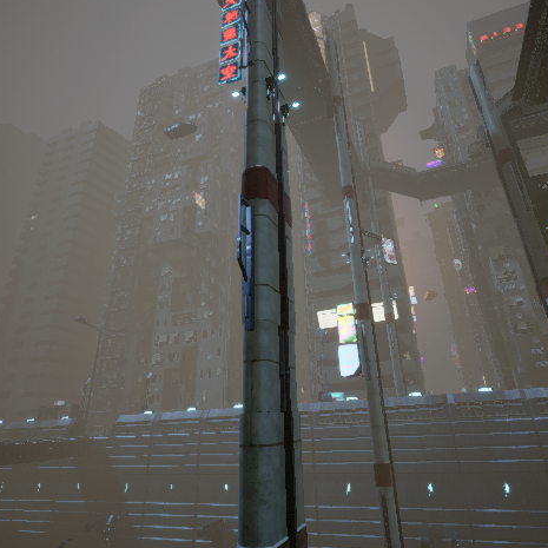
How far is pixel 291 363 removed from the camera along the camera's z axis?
10.3m

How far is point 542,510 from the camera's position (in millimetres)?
27248

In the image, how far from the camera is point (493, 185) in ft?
148

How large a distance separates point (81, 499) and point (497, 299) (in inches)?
2021

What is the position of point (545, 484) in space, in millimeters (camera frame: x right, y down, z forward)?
(19851, 15318, 27699)

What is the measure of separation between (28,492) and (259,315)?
51903 millimetres

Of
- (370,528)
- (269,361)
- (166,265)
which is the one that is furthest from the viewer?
(166,265)

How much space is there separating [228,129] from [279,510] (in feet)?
244

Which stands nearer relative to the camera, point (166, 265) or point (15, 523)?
point (15, 523)

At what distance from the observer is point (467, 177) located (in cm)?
4331

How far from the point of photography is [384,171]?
4644cm

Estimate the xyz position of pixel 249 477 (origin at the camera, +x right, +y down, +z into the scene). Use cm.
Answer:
(-49, 416, 814)

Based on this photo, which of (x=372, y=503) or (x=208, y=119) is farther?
(x=208, y=119)

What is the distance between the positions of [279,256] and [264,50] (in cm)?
759

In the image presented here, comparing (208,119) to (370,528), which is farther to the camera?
(208,119)

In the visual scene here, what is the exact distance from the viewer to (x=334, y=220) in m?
54.7

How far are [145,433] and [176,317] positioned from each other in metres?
23.6

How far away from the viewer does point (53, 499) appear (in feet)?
148

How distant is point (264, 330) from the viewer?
9211mm

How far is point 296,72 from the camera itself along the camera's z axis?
32.9 metres

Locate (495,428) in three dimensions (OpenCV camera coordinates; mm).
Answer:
(17500, 12063, 29756)

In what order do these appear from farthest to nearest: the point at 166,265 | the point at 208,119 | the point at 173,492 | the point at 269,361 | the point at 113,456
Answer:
the point at 208,119 > the point at 166,265 > the point at 113,456 > the point at 173,492 > the point at 269,361

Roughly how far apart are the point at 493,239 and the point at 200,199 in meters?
46.0
